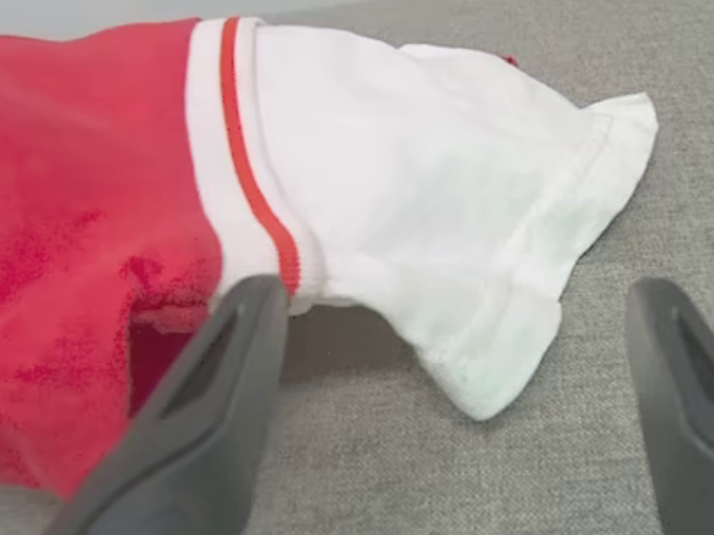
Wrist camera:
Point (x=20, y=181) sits 0.16 metres from the camera.
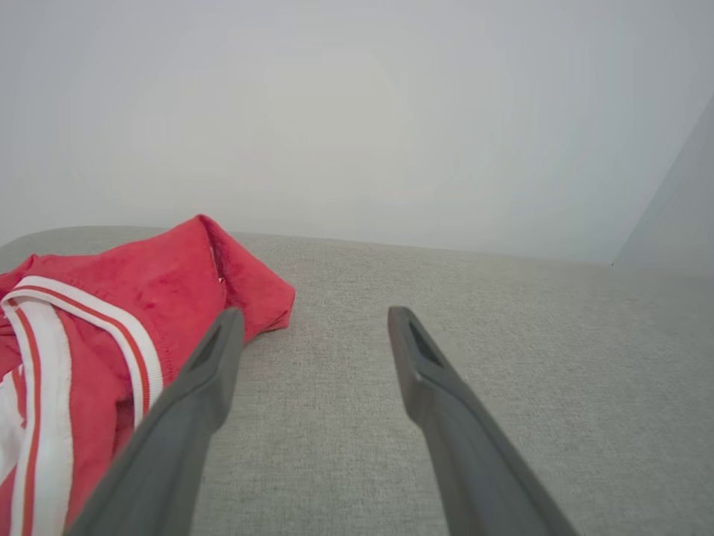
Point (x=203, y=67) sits 0.48 metres from the camera.
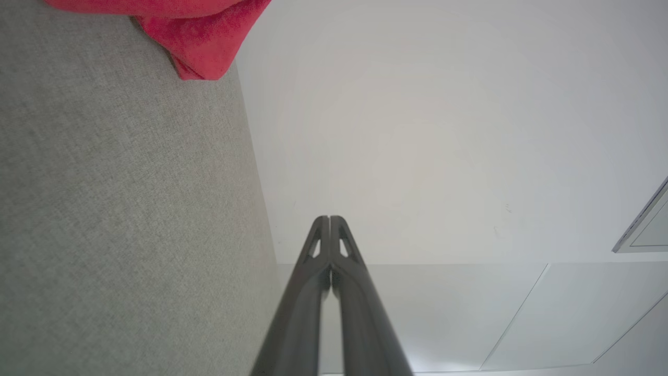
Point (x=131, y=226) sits 0.16 metres from the camera.
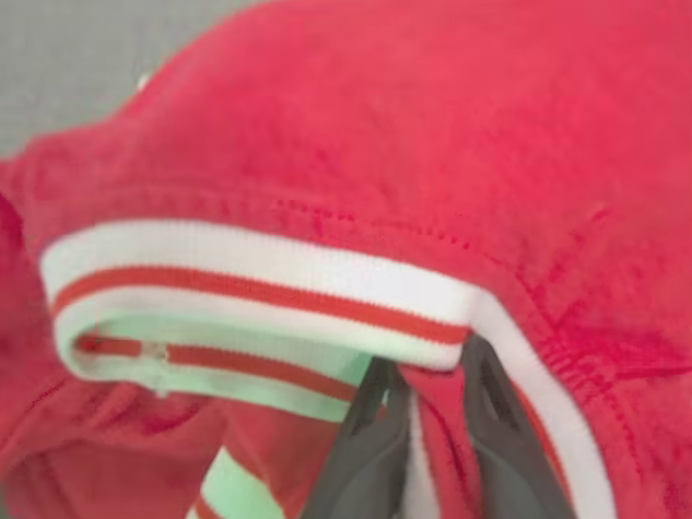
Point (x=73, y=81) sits 0.25 metres from the camera.
